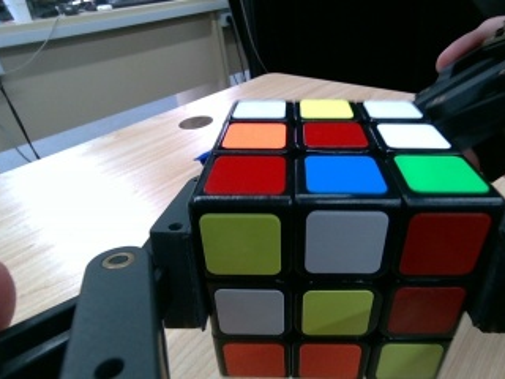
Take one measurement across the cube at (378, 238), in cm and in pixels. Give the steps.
Real size ≈ 6.1 cm
Endpoints: (193, 238), (494, 238)
Apparent size = 494 - 193 = 301 px
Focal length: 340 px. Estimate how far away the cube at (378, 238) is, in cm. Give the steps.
Distance = focal length · real size / apparent size = 340 · 6.1 / 301 = 6.9 cm
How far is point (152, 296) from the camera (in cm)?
6.0
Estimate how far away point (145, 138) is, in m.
0.465
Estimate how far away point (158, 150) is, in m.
0.426
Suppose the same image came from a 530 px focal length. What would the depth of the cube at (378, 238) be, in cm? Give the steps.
Distance = focal length · real size / apparent size = 530 · 6.1 / 301 = 10.7 cm
